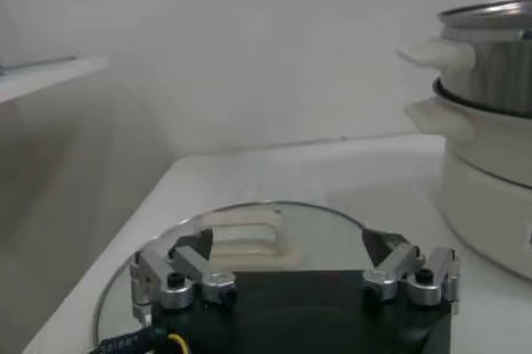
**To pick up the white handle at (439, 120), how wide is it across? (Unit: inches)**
Approximately 1.1 in.

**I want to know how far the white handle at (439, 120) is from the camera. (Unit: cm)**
Approximately 33.3 cm.

